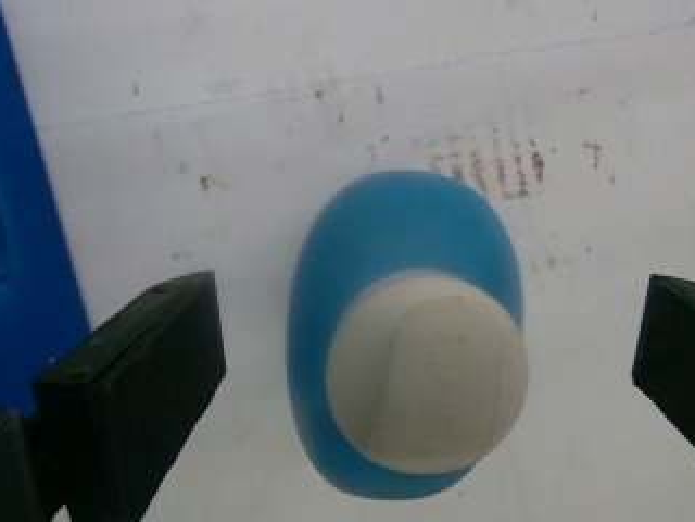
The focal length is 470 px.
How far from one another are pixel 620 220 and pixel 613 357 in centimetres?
8.1

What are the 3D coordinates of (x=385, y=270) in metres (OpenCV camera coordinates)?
(0.007, 0.002, 0.086)

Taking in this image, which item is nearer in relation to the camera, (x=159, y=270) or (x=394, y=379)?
(x=394, y=379)

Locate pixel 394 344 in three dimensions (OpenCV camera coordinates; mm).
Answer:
(6, 11, 64)

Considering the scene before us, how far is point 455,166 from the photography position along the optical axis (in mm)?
254

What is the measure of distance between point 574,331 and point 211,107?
0.236 m

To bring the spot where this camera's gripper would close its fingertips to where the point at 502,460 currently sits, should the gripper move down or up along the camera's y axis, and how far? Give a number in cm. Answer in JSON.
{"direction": "down", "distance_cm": 11.1}

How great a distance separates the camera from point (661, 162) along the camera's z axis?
25.3cm

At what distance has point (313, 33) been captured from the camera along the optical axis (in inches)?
9.71

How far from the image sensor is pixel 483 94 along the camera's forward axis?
0.249m

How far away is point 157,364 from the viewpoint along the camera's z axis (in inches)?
3.01

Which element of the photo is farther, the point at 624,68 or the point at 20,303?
the point at 624,68

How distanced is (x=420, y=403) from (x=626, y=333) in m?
0.253

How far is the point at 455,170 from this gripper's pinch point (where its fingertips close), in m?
0.158

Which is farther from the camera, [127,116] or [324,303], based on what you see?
[127,116]

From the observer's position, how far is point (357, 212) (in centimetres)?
9.7

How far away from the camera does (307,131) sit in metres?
0.252

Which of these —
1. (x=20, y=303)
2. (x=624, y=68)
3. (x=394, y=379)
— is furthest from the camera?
(x=624, y=68)

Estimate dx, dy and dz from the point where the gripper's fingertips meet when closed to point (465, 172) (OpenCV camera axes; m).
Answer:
(0.047, -0.056, 0.142)

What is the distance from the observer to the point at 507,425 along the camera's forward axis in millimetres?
70

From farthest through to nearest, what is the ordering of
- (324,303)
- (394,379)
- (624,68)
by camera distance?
1. (624,68)
2. (324,303)
3. (394,379)

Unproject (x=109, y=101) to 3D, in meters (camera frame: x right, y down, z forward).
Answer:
(-0.122, -0.082, 0.251)

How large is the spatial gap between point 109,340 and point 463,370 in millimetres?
53

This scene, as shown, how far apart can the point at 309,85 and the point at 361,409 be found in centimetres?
21.4

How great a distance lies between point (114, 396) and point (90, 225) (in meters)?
0.223

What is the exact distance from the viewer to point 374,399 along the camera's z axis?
6.7 centimetres

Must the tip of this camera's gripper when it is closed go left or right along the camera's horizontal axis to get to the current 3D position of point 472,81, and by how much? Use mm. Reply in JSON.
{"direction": "right", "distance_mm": 50}
